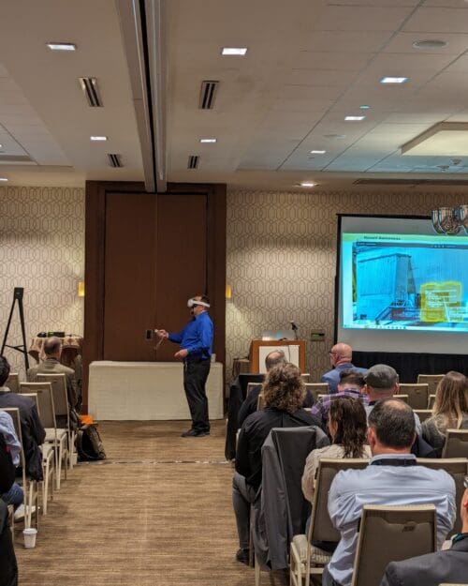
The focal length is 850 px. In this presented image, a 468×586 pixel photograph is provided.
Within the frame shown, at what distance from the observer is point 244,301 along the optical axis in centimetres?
1395

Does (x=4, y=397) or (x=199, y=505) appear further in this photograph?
(x=199, y=505)

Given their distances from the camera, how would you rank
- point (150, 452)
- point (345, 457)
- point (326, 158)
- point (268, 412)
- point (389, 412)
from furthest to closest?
point (326, 158)
point (150, 452)
point (268, 412)
point (345, 457)
point (389, 412)

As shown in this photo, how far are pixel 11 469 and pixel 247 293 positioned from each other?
9680mm

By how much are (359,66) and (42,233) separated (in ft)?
26.6

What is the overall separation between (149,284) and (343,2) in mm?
7796

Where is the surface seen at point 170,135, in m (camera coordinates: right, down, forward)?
(-0.68, -1.68, 9.08)

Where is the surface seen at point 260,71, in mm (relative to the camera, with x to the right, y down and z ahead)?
(203, -1683, 6465)

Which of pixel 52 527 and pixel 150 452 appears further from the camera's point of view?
pixel 150 452

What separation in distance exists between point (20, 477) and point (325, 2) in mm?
3714

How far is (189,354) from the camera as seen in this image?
10508 millimetres

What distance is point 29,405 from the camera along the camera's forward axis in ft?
18.5

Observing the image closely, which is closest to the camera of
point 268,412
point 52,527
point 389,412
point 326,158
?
point 389,412

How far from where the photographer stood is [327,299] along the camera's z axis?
14.1m

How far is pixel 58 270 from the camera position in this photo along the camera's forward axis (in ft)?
44.9

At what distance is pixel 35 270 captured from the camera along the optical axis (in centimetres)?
1370

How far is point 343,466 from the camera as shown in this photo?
3.81 meters

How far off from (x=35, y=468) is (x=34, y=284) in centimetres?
842

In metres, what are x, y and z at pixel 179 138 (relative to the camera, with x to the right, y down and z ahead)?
(-0.60, -1.68, 9.26)

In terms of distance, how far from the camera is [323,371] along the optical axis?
14.1m

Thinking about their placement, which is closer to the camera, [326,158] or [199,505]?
[199,505]

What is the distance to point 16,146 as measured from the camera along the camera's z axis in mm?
10852

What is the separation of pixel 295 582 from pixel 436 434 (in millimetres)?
1496
